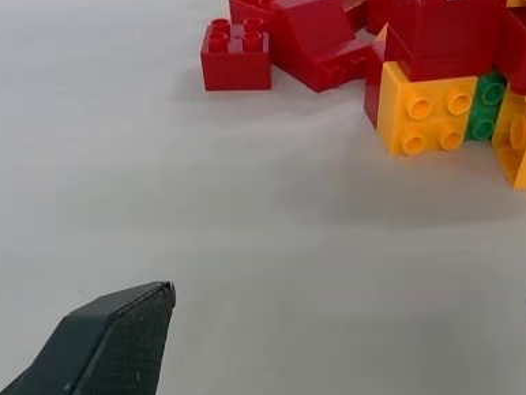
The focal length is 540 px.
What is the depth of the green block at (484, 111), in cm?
20.8
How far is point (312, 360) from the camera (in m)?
0.14
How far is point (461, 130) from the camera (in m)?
0.21
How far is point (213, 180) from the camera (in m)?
0.20
